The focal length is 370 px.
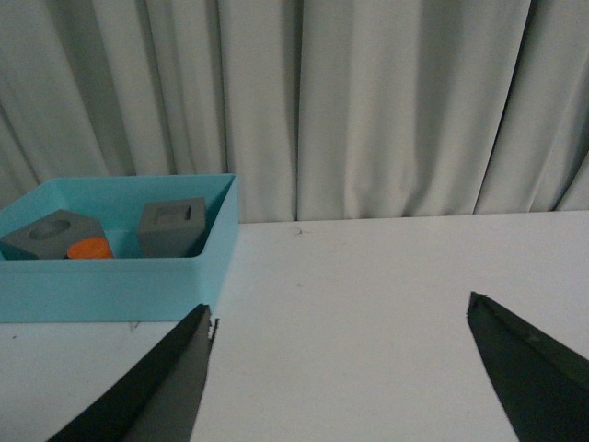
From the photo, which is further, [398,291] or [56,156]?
[56,156]

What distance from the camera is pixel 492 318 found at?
0.088 meters

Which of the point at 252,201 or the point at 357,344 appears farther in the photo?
the point at 252,201

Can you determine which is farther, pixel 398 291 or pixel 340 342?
pixel 398 291

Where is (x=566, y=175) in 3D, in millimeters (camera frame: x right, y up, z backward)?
(465, 86, -621)

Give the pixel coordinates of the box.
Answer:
(110, 280)

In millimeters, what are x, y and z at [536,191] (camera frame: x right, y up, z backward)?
(419, 58, -631)

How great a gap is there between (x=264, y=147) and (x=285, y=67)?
0.121 metres

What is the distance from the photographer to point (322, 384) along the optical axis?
376 millimetres

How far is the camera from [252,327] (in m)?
0.444

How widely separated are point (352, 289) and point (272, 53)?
0.342m

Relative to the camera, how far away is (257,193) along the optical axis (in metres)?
0.615

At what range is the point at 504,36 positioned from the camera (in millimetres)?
482

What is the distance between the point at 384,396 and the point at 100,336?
1.093 ft

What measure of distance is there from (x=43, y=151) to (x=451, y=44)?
62.7 cm

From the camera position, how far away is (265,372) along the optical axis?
1.282ft

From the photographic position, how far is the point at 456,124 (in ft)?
1.822

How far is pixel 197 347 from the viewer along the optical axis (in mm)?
87
